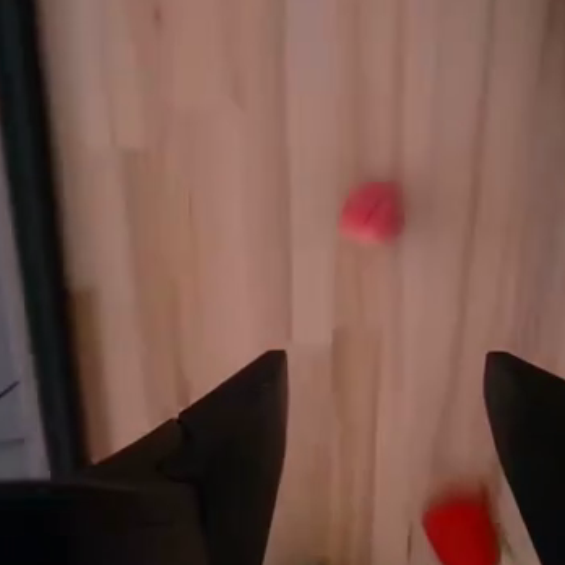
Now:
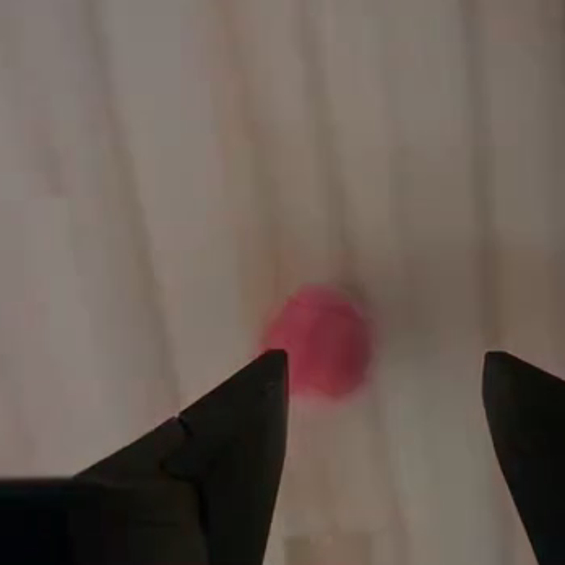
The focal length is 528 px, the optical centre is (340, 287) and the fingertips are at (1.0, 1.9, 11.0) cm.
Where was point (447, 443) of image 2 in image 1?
[435, 283]
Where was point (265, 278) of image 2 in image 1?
[350, 175]
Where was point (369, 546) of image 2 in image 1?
[380, 339]
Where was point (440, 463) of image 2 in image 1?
[429, 294]
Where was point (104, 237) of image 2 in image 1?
[263, 139]
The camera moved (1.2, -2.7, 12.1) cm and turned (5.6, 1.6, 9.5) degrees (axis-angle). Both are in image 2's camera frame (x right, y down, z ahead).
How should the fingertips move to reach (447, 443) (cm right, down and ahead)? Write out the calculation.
Match in image 1: (435, 283)
Lens distortion: small
With the camera's turn undone = (435, 283) rotated by (-5.6, -1.6, -9.5) degrees = (422, 320)
Shift in y = 320 - 443 = -123 px
Pixels from centre = 320 - 287 = 33 px
Depth = (focal length * move down - pixels from centre * move ahead) / shift = (528 * (-2.7) - 33 * 12.1) / (-123) = (-1425.6 - 399.3) / (-123) = -1824.9 / (-123) = 14.8 cm
Right of the camera = (x - centre x) * depth / focal length = (447 - 340) * 14.8 / 528 = 3.0 cm
Down from the camera = (y - centre y) * depth / focal length = (443 - 287) * 14.8 / 528 = 4.4 cm
Offset = (right, down, depth) - fingertips = (3.0, 4.4, 14.8) - (1.0, 1.9, 11.0) = (2.0, 2.5, 3.8) cm
Would closing now pinch that exact spot? no
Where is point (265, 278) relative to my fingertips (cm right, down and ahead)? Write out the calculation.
Match in image 1: (350, 175)
Lens distortion: small
With the camera's turn undone = (350, 175) rotated by (-5.6, -1.6, -9.5) degrees = (321, 229)
Shift in x = 321 - 265 = 56 px
Pixels from centre = 321 - 340 = -19 px
Depth = (focal length * move right - pixels from centre * move ahead) / shift = (528 * 1.2 - (-19) * 12.1) / 56 = (633.6 - (-229.9)) / 56 = 863.5 / 56 = 15.4 cm
Right of the camera = (x - centre x) * depth / focal length = (265 - 340) * 15.4 / 528 = -2.2 cm
Down from the camera = (y - centre y) * depth / focal length = (278 - 287) * 15.4 / 528 = -0.3 cm
Offset = (right, down, depth) - fingertips = (-2.2, -0.3, 15.4) - (1.0, 1.9, 11.0) = (-3.2, -2.2, 4.4) cm
Would closing now pinch that exact spot? no
